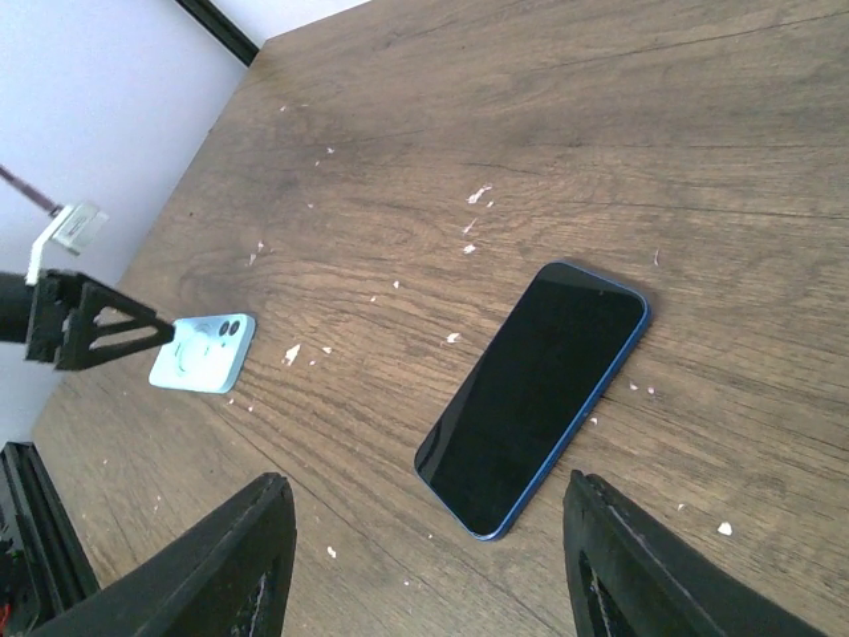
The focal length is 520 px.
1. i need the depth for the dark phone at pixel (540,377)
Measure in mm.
273 mm
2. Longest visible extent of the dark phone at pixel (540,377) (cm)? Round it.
15 cm
